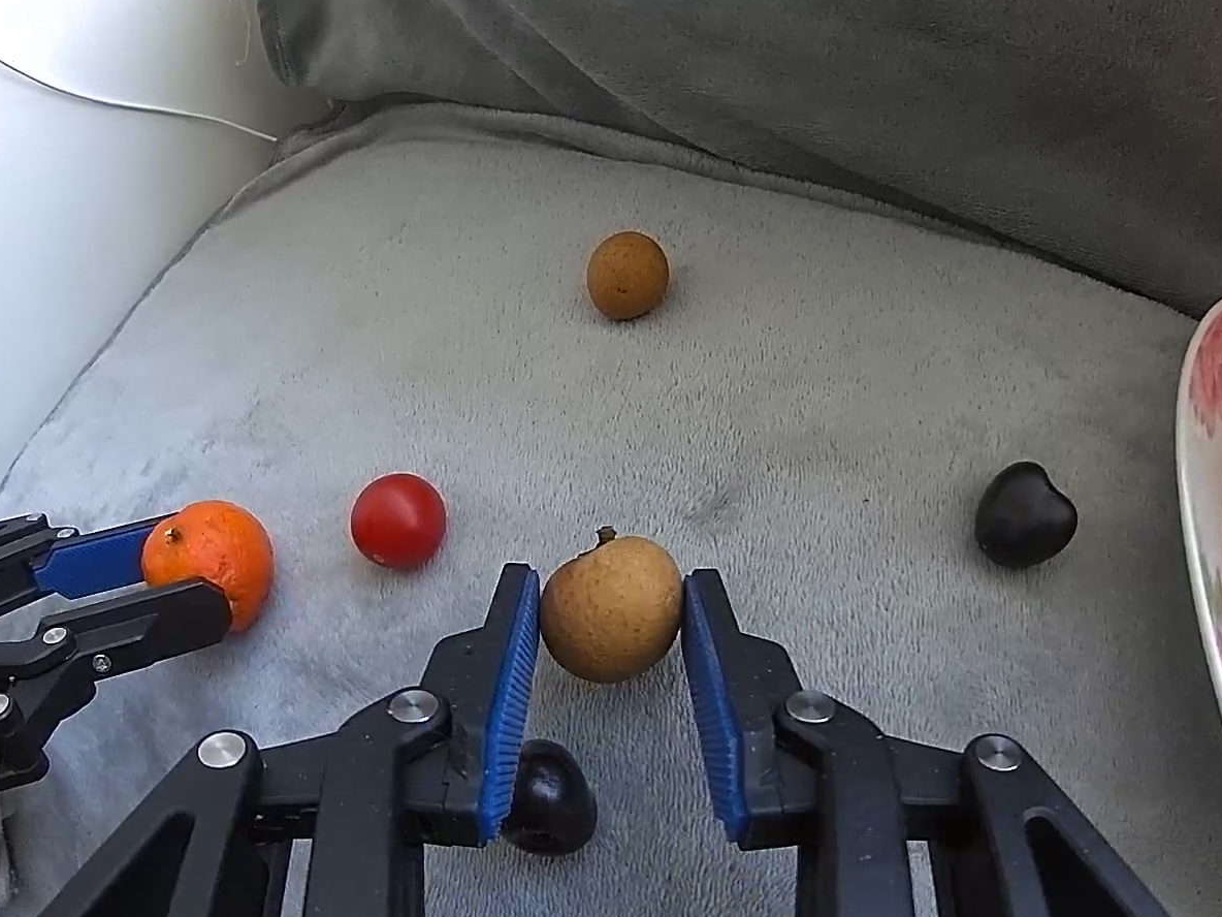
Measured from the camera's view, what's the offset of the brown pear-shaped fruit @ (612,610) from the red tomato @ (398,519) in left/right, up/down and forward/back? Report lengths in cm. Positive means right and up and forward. [+5, -1, -4]
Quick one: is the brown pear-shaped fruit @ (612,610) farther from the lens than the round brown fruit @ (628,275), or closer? closer
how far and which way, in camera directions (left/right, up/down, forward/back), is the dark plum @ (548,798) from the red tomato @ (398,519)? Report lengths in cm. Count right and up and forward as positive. [+4, -4, -5]
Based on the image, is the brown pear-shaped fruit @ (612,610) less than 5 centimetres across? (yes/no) yes
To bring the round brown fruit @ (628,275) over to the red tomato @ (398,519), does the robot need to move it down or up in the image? down
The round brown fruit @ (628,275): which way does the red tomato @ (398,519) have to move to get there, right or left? right
